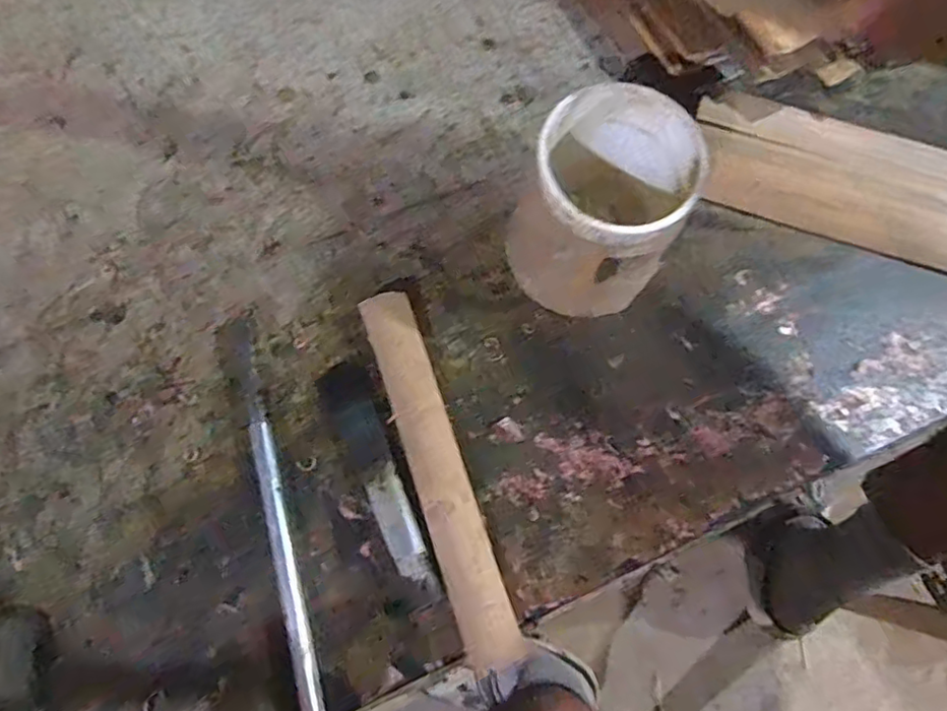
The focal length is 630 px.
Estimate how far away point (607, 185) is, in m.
0.348
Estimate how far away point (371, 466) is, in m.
0.371
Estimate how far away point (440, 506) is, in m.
0.371
